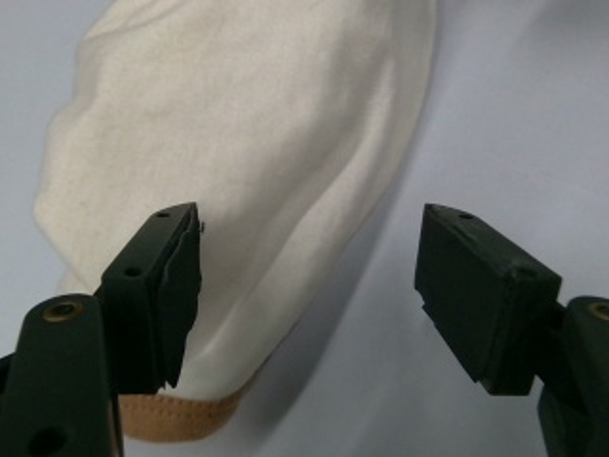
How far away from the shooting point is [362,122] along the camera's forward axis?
104 mm

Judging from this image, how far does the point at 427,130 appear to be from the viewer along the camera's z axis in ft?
0.463

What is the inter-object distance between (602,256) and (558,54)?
70mm

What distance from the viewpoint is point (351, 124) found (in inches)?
4.02

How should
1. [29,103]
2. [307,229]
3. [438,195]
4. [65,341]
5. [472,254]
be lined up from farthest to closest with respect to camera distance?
[29,103], [438,195], [307,229], [472,254], [65,341]

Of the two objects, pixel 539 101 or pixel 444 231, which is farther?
pixel 539 101

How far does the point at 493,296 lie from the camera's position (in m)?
0.073

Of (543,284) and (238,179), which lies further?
(238,179)

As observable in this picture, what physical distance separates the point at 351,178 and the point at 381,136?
14 millimetres

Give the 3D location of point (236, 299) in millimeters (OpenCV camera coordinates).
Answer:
(-16, 17, 98)

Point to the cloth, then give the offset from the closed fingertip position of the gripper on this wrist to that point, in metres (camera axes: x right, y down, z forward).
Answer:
(257, 122), offset (-0.014, -0.032, -0.019)

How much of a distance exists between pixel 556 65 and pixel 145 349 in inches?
5.86

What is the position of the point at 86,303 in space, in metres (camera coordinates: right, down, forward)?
(-0.035, 0.012, 0.063)

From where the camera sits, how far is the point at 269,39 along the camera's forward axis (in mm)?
98

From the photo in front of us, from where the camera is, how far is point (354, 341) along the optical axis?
12.0cm

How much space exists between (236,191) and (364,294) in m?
0.053

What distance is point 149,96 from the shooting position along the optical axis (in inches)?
3.93

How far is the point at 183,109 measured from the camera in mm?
98
